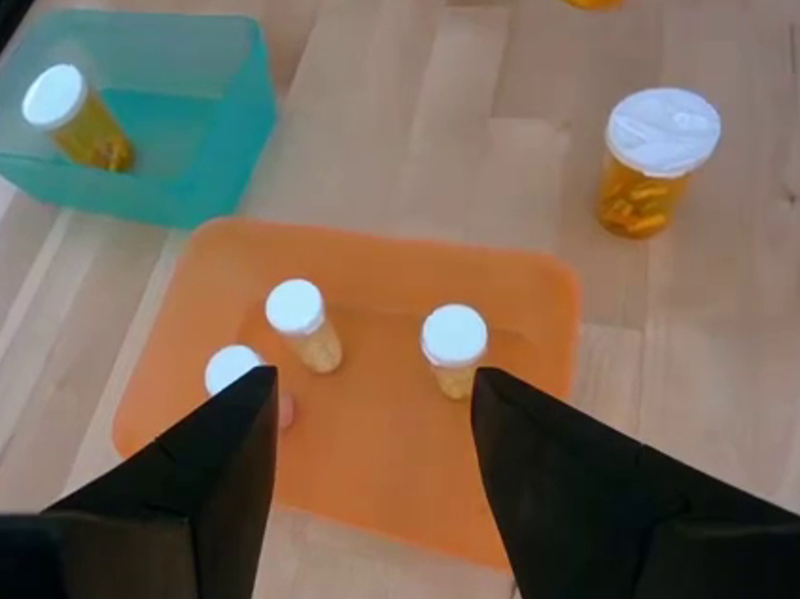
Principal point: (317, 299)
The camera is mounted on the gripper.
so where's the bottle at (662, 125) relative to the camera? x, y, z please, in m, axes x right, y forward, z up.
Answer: (0.157, 0.277, 0.079)
